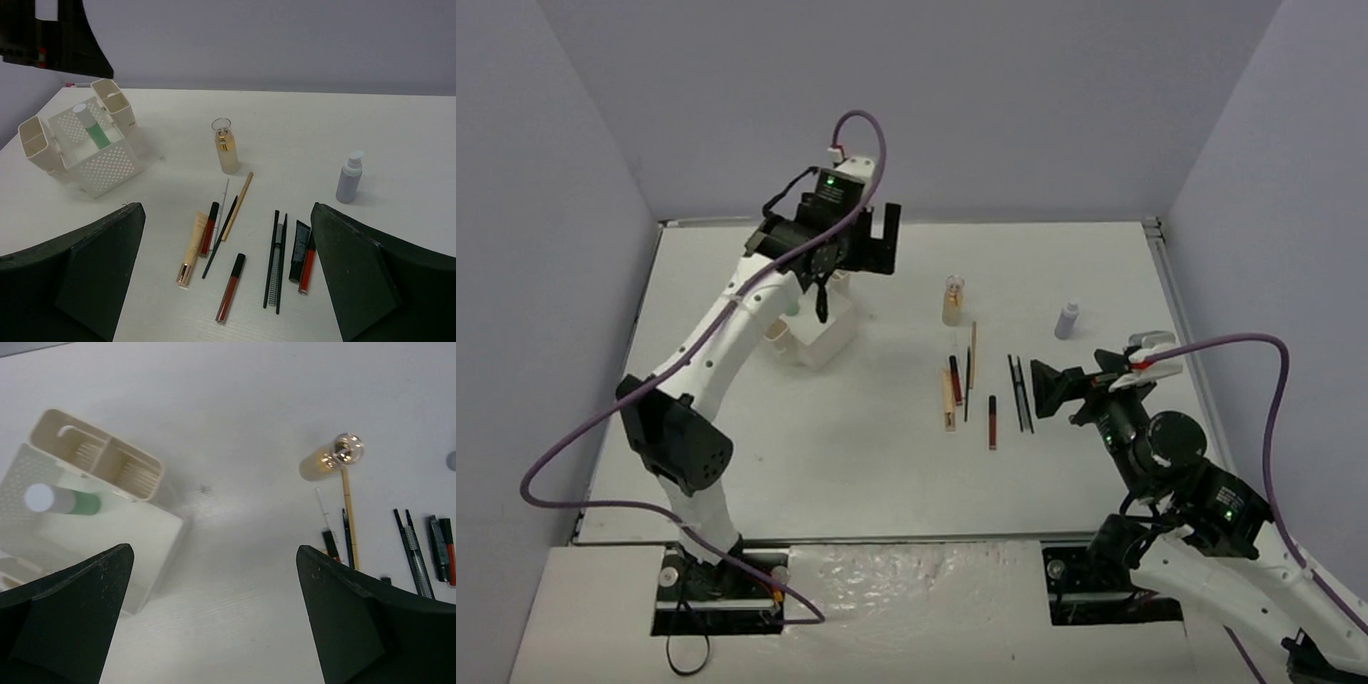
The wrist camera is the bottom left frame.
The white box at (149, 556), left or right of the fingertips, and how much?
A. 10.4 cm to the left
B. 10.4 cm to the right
A
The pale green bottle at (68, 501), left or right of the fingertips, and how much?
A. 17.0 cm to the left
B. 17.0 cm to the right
A
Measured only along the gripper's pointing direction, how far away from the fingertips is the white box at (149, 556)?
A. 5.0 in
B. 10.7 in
A
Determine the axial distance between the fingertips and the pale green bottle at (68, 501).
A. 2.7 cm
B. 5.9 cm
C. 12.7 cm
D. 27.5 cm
C
